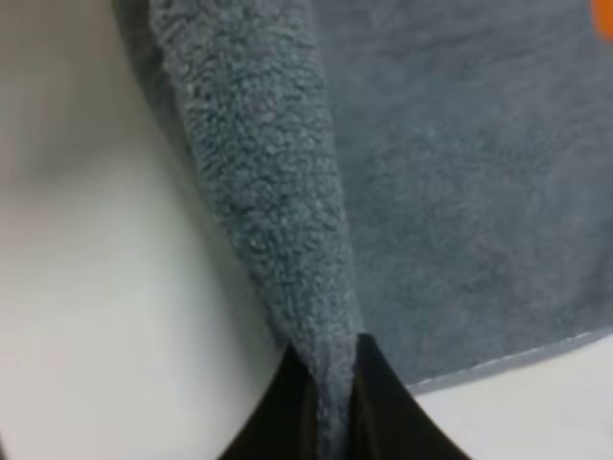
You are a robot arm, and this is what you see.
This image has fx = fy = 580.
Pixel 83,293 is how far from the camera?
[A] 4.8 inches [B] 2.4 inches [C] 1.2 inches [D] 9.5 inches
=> [D]
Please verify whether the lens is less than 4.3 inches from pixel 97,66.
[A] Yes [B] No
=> [B]
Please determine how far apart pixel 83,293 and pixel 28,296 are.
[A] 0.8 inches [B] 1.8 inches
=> [A]
